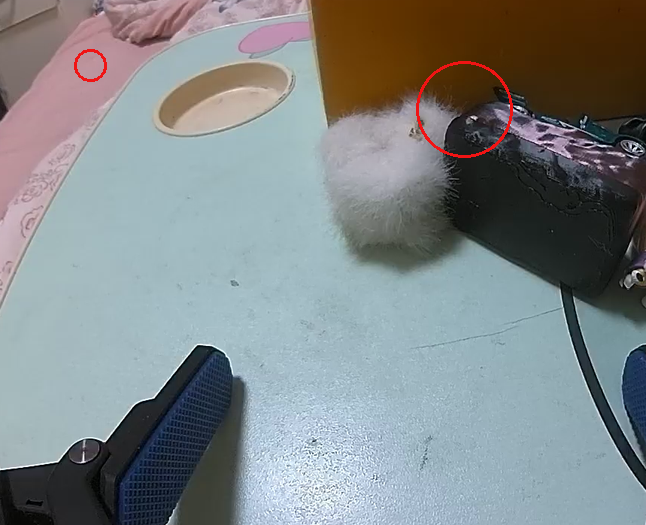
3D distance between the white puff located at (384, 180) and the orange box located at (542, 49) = 0.087 metres
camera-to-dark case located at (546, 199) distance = 0.113 metres
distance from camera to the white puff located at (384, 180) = 0.136 metres
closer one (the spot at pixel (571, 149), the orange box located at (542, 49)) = the spot at pixel (571, 149)
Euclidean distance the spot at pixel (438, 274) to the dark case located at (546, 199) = 0.042 metres
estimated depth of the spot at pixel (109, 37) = 0.986 metres
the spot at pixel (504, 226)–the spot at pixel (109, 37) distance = 1.182 metres
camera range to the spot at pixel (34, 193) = 0.331 metres
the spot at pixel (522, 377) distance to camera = 0.113 metres
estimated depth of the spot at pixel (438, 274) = 0.141 metres
